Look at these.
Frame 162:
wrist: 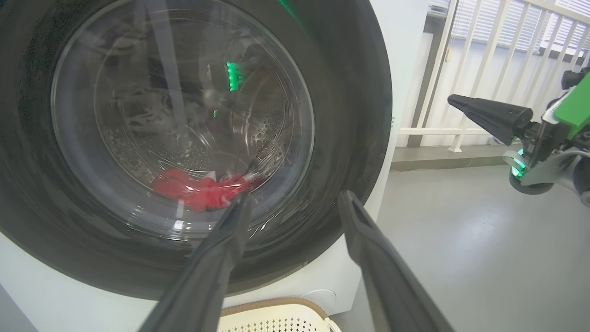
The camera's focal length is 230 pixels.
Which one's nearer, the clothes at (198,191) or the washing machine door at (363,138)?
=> Depth-wise, of the clothes at (198,191) and the washing machine door at (363,138), the nearer is the washing machine door.
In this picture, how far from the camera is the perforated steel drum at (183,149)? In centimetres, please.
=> The distance from the camera to the perforated steel drum at (183,149) comes out to 38.3 centimeters.
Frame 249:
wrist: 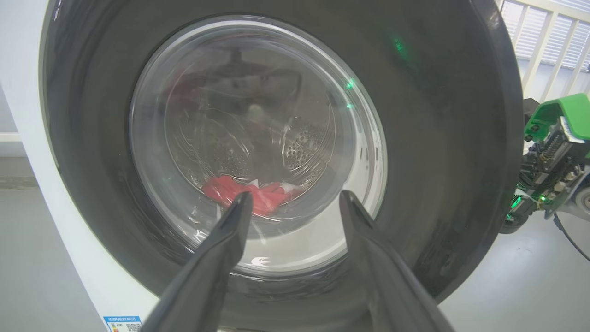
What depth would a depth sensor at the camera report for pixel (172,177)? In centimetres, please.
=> The distance from the camera to pixel (172,177) is 35.5 centimeters.
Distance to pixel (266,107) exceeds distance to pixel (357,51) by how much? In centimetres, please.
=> The additional distance from the camera to pixel (266,107), beyond pixel (357,51), is 9.1 centimeters.
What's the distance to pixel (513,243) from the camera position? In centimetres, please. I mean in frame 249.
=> Pixel (513,243) has a depth from the camera of 92.7 centimeters.
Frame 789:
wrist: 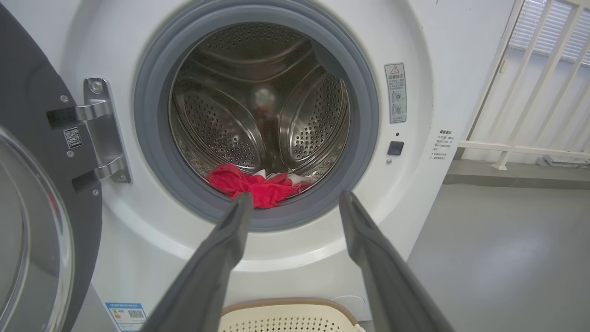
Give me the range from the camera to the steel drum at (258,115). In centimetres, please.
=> The distance from the camera to the steel drum at (258,115) is 65.3 centimeters.
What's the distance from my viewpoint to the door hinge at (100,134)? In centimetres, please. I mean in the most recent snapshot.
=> Relative to the camera, the door hinge at (100,134) sits at a depth of 26.9 centimeters.
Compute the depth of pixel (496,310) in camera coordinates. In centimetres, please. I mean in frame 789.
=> Relative to the camera, pixel (496,310) sits at a depth of 63.2 centimeters.
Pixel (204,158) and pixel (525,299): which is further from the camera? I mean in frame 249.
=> For pixel (204,158) versus pixel (525,299), the deeper object is pixel (525,299).
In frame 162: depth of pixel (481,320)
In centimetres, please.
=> The photo places pixel (481,320) at a depth of 56.9 centimeters.
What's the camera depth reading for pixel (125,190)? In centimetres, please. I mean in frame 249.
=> The depth of pixel (125,190) is 30.5 centimeters.
